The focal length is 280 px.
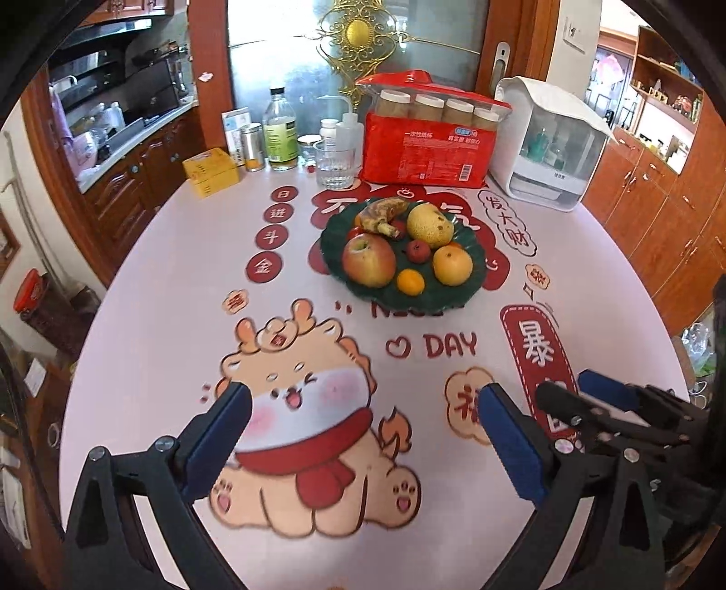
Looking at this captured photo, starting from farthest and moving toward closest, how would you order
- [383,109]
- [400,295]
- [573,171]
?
[573,171]
[383,109]
[400,295]

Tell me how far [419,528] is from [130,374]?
0.381 m

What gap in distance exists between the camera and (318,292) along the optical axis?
358mm

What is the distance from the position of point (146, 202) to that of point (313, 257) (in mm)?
1469

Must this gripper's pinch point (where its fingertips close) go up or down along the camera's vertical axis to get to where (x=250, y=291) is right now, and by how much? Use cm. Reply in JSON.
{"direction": "up", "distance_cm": 5.6}

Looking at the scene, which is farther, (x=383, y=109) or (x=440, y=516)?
(x=383, y=109)

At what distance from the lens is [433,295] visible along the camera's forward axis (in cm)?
35.5

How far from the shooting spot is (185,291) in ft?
1.139

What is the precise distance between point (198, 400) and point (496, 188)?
0.717 m

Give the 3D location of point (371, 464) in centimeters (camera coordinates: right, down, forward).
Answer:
(0.9, 15.0, 23.7)

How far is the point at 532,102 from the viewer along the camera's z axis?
14.12 inches

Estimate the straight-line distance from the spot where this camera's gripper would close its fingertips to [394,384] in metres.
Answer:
0.168

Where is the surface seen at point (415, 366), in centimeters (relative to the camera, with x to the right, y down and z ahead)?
(6.1, 6.5, 30.2)

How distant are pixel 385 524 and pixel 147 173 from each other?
1809 mm

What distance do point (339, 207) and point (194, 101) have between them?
200.1 centimetres

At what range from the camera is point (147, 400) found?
0.248 m

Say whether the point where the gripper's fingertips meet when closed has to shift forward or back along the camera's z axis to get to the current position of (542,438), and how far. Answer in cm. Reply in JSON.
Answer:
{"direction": "back", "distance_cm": 6.2}

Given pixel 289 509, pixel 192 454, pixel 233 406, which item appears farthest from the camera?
pixel 289 509

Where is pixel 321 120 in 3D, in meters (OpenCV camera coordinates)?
(-0.094, -0.448, 0.553)

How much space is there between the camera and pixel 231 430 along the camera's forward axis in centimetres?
9.0

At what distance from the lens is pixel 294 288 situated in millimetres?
359

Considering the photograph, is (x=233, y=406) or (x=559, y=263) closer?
(x=233, y=406)

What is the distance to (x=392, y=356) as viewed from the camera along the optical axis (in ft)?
1.012

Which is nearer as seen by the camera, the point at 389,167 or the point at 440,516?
the point at 440,516

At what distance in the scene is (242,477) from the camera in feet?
0.712

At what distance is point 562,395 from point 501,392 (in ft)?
0.225

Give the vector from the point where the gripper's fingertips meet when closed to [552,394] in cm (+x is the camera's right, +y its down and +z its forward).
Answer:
(11.3, 1.6, 0.0)
